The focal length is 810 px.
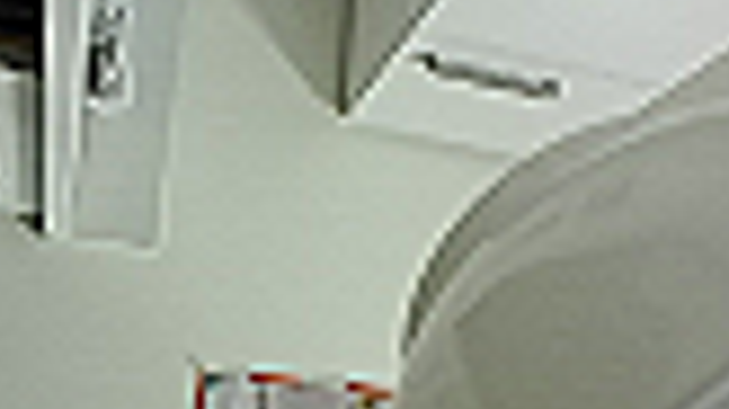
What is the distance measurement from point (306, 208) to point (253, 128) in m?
0.19

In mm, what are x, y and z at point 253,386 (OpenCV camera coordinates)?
(-191, 313, 1355)

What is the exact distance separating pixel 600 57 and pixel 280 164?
0.59m

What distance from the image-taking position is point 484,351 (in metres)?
0.12

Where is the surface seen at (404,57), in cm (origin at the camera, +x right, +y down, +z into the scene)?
(6.2, -24.1, 137.5)

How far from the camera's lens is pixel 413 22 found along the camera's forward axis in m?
1.31

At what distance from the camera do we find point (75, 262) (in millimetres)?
1363

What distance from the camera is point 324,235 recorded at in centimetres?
152.8

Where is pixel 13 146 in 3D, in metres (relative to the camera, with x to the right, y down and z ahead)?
(-0.500, -0.083, 1.107)

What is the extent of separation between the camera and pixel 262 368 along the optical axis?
4.553 feet

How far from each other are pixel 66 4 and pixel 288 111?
2.770 ft

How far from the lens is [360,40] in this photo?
1.57 metres

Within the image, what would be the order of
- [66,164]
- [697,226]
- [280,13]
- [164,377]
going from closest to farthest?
[697,226], [66,164], [164,377], [280,13]

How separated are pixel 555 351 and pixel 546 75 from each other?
4.362ft

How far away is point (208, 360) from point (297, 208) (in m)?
0.34

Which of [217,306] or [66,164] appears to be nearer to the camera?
[66,164]

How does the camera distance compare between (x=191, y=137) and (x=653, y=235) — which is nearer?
(x=653, y=235)

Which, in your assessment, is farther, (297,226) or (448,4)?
(297,226)

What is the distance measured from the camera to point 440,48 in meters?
1.33

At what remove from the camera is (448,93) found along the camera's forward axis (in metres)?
1.47

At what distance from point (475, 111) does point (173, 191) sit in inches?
22.54

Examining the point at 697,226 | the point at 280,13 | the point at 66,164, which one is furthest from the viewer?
the point at 280,13

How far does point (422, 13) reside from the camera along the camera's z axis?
1.28m
